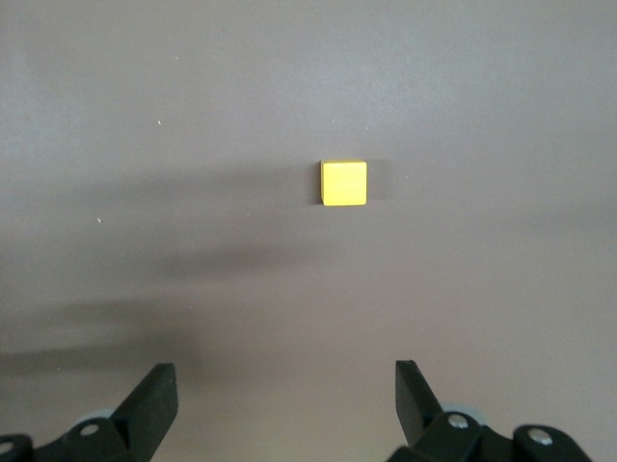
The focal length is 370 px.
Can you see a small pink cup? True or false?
false
In the wrist camera image, does the gripper need to move up or down to point straight at the block seen at (x=345, y=183)? Answer 'None' if you can't see it.
up
